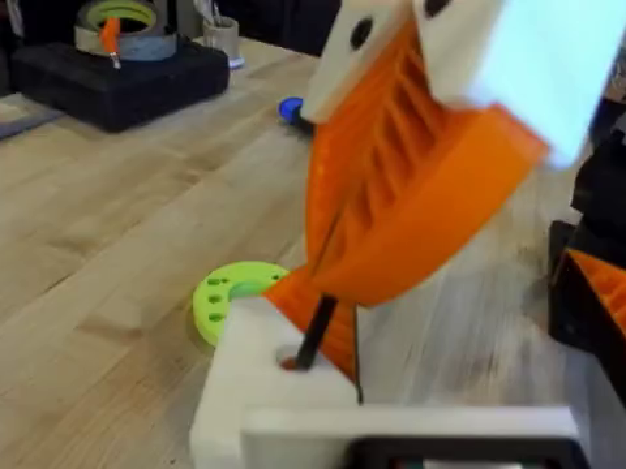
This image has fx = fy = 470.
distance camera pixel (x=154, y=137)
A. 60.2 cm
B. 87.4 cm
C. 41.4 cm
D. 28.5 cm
A

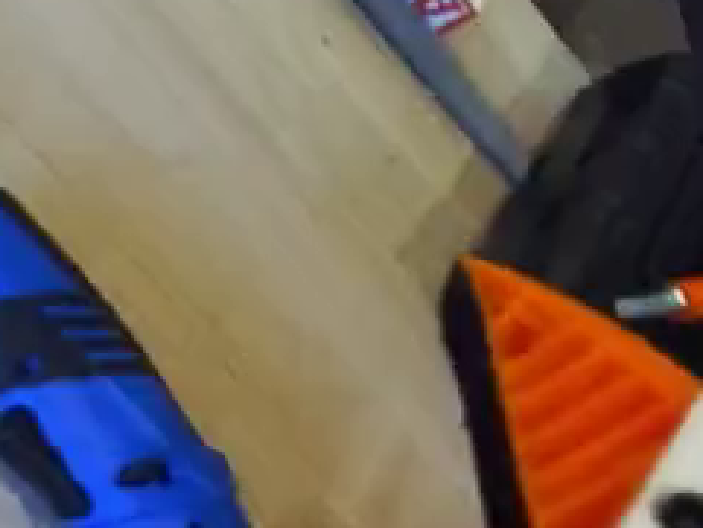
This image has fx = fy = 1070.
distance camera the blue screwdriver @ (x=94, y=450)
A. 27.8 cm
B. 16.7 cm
A

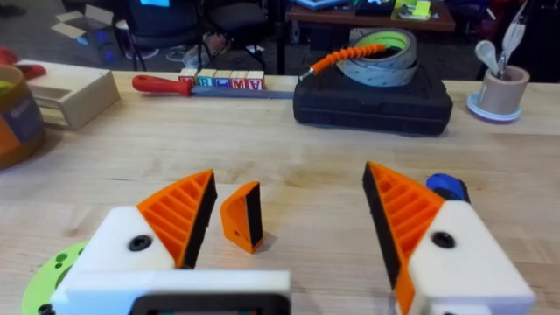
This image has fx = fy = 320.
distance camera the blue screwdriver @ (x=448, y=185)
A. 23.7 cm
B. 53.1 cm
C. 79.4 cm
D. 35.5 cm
D

